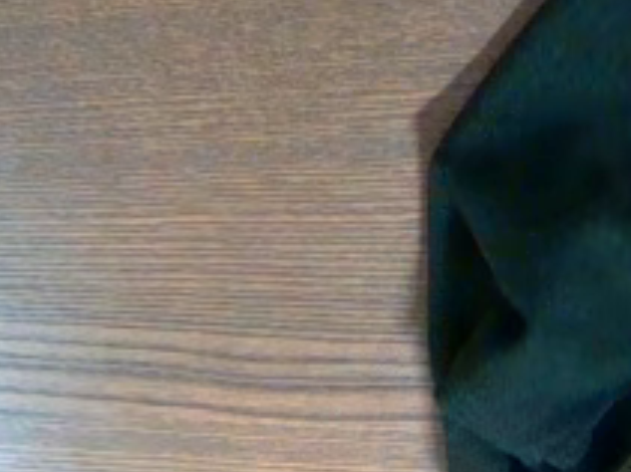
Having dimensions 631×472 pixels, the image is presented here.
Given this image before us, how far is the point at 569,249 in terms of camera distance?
0.882 feet

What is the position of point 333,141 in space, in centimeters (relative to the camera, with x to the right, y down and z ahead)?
(0.4, -2.8, 29.0)

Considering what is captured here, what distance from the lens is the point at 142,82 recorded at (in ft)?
0.956

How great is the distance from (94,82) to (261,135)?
5.5 centimetres

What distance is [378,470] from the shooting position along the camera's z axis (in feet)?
1.066

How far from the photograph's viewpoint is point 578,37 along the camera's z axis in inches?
10.49

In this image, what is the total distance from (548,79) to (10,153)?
0.542ft

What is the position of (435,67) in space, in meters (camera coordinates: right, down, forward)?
(0.033, -0.048, 0.279)

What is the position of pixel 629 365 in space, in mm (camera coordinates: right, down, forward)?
(83, 34, 284)

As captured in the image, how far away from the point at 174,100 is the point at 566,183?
0.372 ft

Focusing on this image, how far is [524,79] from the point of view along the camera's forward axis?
271mm

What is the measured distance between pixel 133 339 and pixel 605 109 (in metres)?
0.161

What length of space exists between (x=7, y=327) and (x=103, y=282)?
41 millimetres

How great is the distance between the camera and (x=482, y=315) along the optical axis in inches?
11.25

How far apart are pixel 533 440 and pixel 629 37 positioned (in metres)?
0.114

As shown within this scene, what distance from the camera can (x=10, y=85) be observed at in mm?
298

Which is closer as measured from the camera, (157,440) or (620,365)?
(620,365)

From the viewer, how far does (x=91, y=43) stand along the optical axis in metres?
0.289

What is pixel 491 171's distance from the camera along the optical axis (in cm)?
27.7
